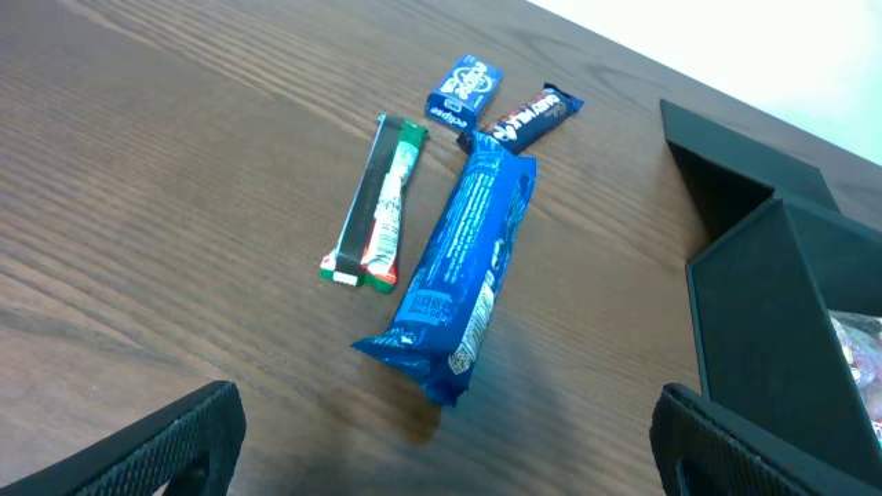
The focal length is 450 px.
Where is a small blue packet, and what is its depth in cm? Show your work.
Position in the image: (460, 95)
Opposite edges: (443, 81), (485, 105)
Span in pixels = √((485 - 443)² + (105 - 81)²) = 48 px
Real span ≈ 3.7 cm
Depth = focal length × real span / span in pixels = 450 × 3.7 / 48 = 34.7 cm
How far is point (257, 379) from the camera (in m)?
0.197
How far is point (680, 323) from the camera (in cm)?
29.5
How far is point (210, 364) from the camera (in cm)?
19.5
